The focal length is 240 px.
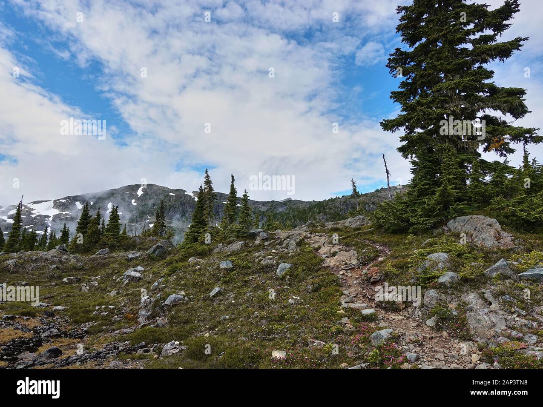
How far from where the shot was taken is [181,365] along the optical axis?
8854 millimetres

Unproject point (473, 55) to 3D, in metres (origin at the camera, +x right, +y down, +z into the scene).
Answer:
(17.97, -13.15, 20.92)

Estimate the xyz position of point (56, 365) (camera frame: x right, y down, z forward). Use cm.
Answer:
(-808, 611, 886)

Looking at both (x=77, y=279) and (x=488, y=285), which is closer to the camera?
(x=488, y=285)

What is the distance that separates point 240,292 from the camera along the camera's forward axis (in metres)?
17.0

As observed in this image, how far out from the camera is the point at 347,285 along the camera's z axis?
14779mm

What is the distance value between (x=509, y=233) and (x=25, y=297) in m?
35.4

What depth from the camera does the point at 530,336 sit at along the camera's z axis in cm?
711

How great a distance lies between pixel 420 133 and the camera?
68.2 ft

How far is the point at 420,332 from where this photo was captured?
8.91 metres

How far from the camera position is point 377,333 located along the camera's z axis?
908 cm

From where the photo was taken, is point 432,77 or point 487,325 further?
point 432,77

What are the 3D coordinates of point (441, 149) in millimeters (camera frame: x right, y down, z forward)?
(14581, -4612, 20217)

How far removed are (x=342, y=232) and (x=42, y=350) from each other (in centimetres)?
2547

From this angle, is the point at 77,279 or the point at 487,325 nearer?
the point at 487,325

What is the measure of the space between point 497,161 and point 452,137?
3863 millimetres

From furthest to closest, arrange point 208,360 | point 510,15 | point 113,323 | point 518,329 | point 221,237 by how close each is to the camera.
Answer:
1. point 221,237
2. point 510,15
3. point 113,323
4. point 208,360
5. point 518,329

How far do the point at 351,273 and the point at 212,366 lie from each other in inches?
425

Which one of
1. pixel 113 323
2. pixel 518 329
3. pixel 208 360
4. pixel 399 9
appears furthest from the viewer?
pixel 399 9

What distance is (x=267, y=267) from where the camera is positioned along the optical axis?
20.7m

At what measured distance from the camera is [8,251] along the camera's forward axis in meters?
50.5

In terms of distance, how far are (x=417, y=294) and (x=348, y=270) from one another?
19.4 ft

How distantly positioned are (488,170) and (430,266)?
13.2 metres
